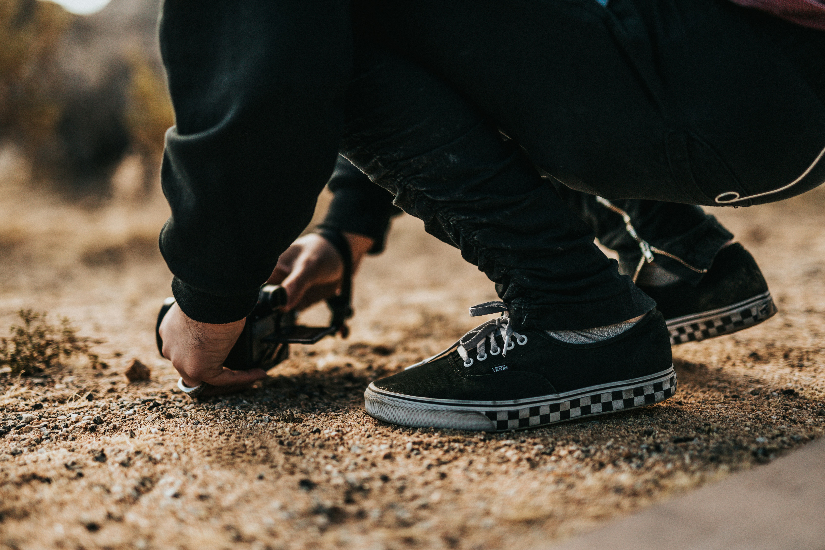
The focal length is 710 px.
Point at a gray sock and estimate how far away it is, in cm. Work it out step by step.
Position in the image: (591, 333)
Edges: (545, 331), (643, 317)
Size in the image = √((643 − 545)² + (331 − 317)²) = 99 px
Physical size ≈ 9.2 cm
Depth = focal length × physical size ÷ size in the image = 710 × 9.2 ÷ 99 = 66.0 cm
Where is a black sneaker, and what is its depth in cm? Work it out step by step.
Position in the image: (525, 378)
Edges: (365, 396), (671, 364)
Size in the image = √((671 − 365)² + (396 − 364)²) = 308 px
Physical size ≈ 28.5 cm
Depth = focal length × physical size ÷ size in the image = 710 × 28.5 ÷ 308 = 65.7 cm
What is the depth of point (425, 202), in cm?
65.5
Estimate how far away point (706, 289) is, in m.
0.79
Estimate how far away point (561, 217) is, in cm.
64.2
